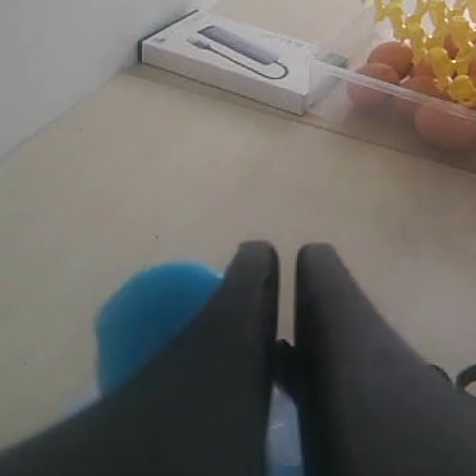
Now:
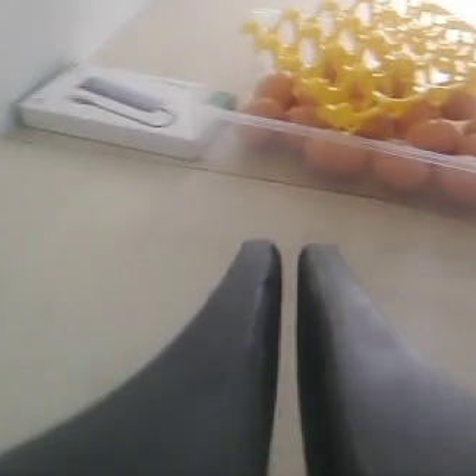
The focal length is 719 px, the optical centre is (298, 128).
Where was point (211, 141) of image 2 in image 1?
[322, 98]
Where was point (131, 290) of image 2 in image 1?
[240, 224]
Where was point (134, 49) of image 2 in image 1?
[251, 5]
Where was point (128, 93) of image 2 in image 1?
[246, 43]
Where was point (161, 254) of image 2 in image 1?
[269, 195]
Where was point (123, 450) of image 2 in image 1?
on the gripper
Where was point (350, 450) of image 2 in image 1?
on the gripper
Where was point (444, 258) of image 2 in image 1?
out of view
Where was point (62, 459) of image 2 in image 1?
on the gripper
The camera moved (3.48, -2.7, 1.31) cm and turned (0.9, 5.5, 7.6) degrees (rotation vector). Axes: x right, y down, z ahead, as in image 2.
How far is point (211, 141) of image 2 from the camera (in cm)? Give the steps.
In image 1: (322, 98)
Lens distortion: small
Corrected for the turn = (322, 98) rotated by (-0.9, -5.5, -7.6) degrees = (250, 111)
Parallax in x = 250 - 211 = 39 px
Pixels from centre = 250 - 298 = -48 px
Depth = (focal length · move right - pixels from centre · move ahead) / parallax = (719 · 3.48 - (-48) · 1.31) / 39 = (2502.12 - (-62.88)) / 39 = 2565 / 39 = 65.8 cm
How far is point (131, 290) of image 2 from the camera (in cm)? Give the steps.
In image 1: (240, 224)
Lens distortion: small
Corrected for the turn = (240, 224) rotated by (-0.9, -5.5, -7.6) degrees = (184, 248)
Parallax in x = 184 - 131 = 53 px
Pixels from centre = 184 - 298 = -114 px
Depth = (focal length · move right - pixels from centre · move ahead) / parallax = (719 · 3.48 - (-114) · 1.31) / 53 = (2502.12 - (-149.34)) / 53 = 2651.46 / 53 = 50.0 cm
